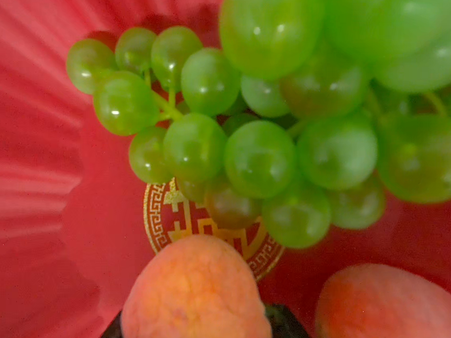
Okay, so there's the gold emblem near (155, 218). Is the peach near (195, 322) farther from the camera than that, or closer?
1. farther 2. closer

2. closer

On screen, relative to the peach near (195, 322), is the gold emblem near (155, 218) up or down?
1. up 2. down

1. up

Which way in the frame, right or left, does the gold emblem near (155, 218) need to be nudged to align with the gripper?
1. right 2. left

1. right

